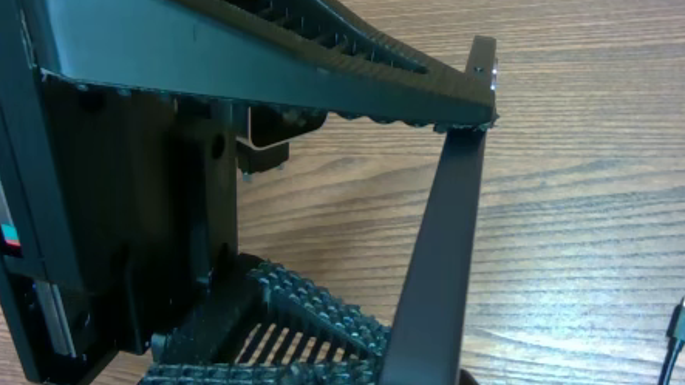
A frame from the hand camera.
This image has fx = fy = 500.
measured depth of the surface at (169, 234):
14.3 centimeters
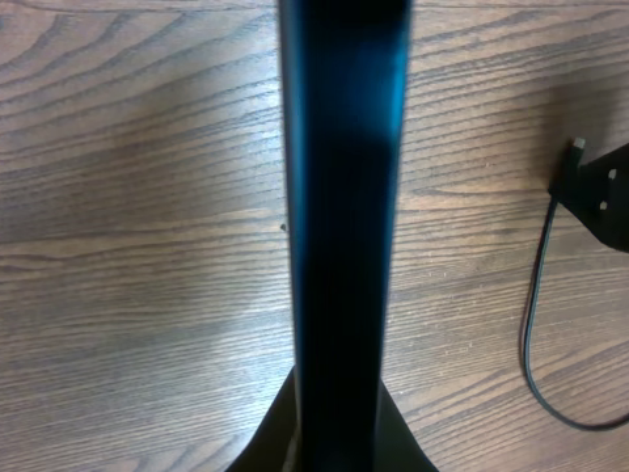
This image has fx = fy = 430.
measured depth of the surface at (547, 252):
34.0 centimeters
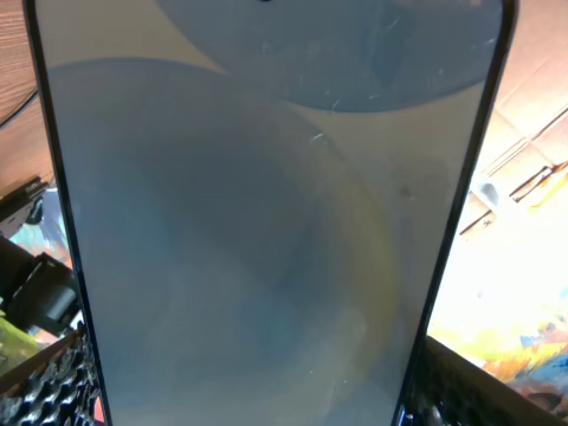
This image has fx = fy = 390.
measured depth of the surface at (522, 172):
87.7 centimeters
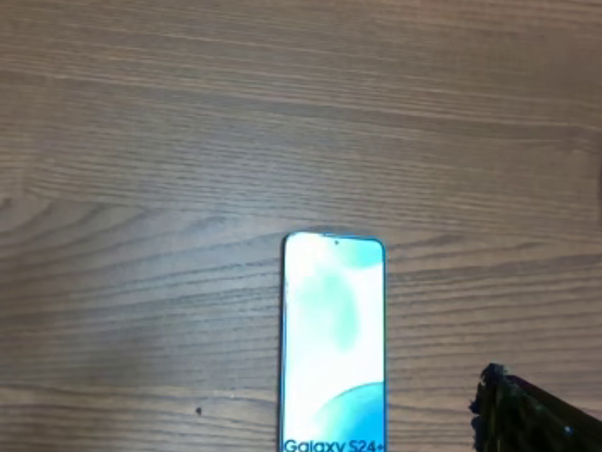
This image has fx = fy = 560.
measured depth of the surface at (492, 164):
46.8 centimeters
